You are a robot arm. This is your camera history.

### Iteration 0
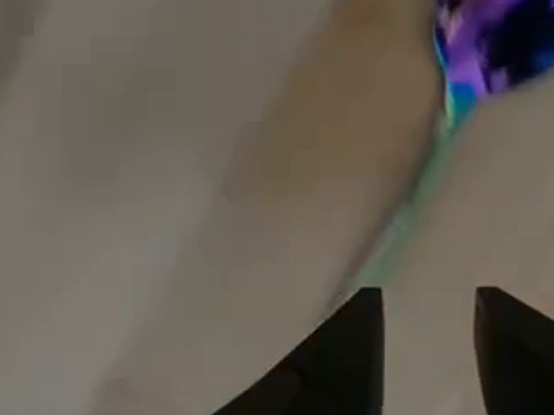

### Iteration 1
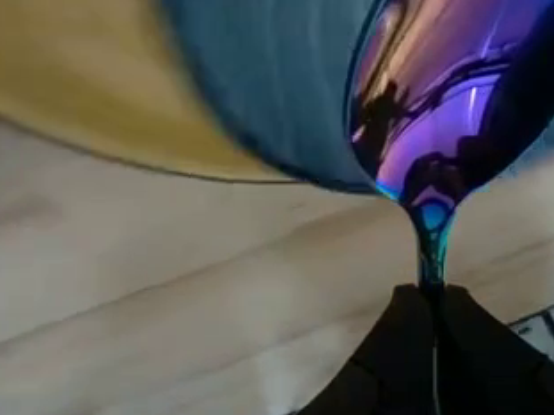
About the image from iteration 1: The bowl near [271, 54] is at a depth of 5.5 inches.
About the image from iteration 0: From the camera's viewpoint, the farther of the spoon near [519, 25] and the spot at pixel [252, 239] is the spot at pixel [252, 239].
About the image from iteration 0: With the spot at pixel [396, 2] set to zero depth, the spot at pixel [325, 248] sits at 0.9 inches.
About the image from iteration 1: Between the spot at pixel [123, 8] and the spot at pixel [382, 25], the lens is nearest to the spot at pixel [382, 25].
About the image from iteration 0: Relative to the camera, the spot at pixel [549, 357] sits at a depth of 2.7 inches.
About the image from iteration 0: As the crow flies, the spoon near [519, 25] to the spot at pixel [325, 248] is 2.7 inches.
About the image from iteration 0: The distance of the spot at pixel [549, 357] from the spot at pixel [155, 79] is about 3.7 inches.
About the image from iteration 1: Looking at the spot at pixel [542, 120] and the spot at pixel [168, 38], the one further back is the spot at pixel [168, 38].
